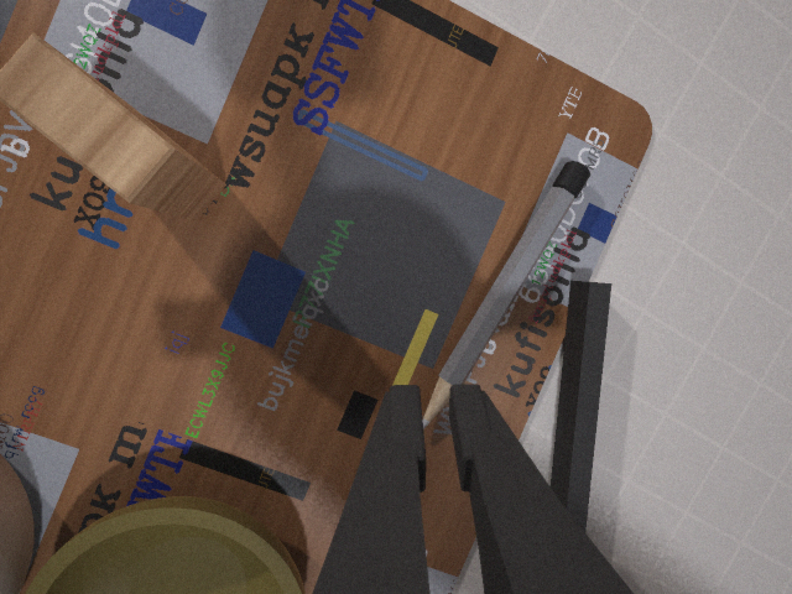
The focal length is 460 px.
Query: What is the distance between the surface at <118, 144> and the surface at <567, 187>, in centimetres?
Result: 13.2
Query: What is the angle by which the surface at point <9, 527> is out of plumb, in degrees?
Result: 9
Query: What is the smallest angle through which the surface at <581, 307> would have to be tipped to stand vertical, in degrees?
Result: 1
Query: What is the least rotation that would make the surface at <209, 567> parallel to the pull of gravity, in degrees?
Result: 90
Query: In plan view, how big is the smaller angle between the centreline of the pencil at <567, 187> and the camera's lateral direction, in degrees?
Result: 59
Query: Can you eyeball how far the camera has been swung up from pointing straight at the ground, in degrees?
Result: 9
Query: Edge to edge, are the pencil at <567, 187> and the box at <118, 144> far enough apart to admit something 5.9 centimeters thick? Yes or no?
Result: yes
